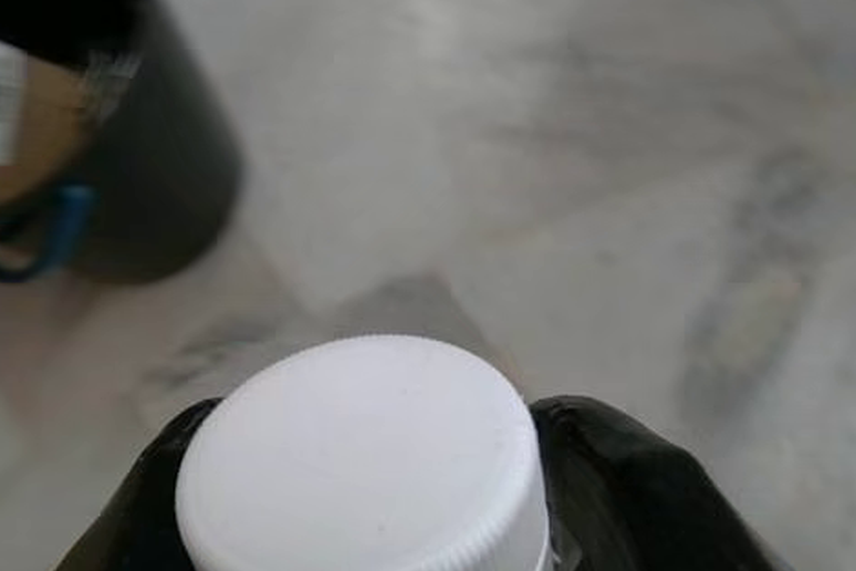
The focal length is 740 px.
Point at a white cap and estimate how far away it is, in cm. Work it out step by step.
Pixel: (360, 497)
Edge pixels: (190, 552), (545, 505)
Span in pixels = sqrt((545 - 190)**2 + (552 - 505)**2) = 358 px
Physical span ~ 3.2 cm
Distance = focal length * physical span / span in pixels = 740 * 3.2 / 358 = 6.6 cm
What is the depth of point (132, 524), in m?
0.067
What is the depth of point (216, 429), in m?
0.073
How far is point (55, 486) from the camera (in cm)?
82.5
